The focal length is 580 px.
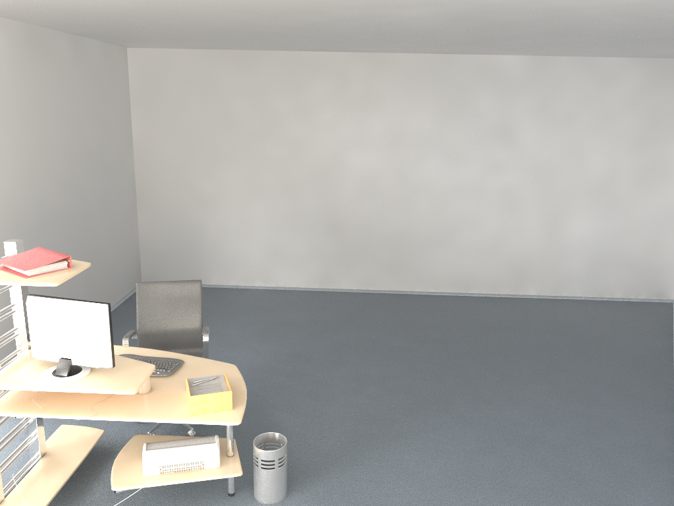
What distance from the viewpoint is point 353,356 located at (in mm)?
5718

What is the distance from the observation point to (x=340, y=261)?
24.9 feet

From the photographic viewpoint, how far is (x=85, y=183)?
6.10 meters

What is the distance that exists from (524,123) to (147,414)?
18.7 feet

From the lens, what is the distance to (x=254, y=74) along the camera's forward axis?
278 inches

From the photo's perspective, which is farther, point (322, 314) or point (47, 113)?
point (322, 314)

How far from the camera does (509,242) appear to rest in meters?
7.46

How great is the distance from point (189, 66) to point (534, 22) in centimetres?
434

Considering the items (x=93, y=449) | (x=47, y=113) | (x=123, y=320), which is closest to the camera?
(x=93, y=449)

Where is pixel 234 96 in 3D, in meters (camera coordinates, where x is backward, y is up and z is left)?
(-7.14, 1.91, 1.25)

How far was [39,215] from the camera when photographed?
5.22 meters

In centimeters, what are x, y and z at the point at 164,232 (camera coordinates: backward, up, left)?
(-760, 26, 224)

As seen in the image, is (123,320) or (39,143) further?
(123,320)

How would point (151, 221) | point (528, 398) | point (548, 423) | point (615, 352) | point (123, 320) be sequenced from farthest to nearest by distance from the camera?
point (151, 221) > point (123, 320) > point (615, 352) > point (528, 398) > point (548, 423)

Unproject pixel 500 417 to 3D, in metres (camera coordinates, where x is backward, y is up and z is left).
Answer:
(-4.65, -1.31, -1.30)

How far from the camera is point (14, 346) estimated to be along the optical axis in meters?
4.90

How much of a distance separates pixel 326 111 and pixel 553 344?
3.75 meters

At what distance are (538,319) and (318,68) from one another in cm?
396

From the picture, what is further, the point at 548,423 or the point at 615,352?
the point at 615,352

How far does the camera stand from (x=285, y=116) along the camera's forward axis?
718 centimetres

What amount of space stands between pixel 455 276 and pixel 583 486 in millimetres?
3970

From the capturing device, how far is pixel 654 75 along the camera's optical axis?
22.6 ft

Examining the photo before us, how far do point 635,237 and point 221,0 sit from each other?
6007mm
